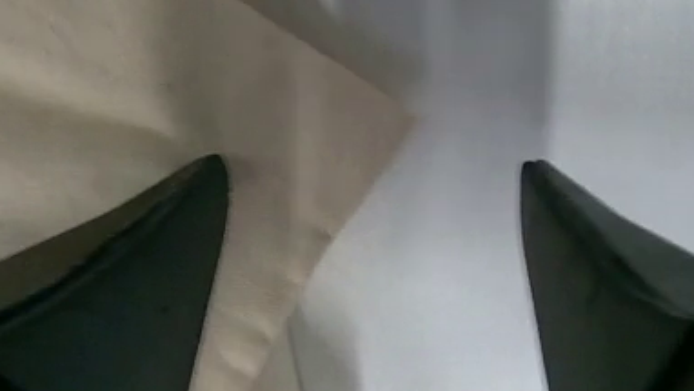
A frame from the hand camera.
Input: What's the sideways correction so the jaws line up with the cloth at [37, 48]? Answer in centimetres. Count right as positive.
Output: -6.0
